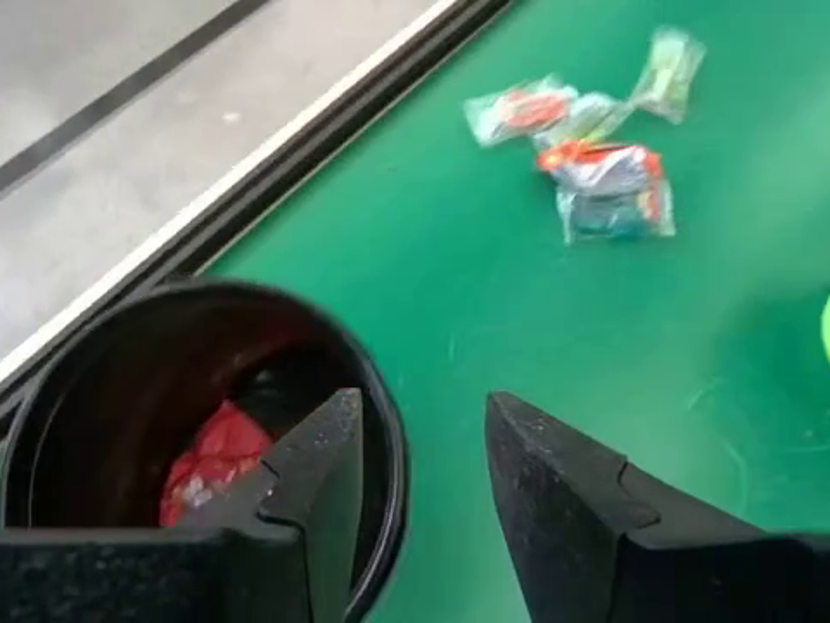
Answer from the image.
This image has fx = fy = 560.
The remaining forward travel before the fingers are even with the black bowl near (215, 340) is 0.149 metres.
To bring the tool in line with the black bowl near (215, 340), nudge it left.
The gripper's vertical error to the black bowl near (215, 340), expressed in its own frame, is 0.045 metres down.
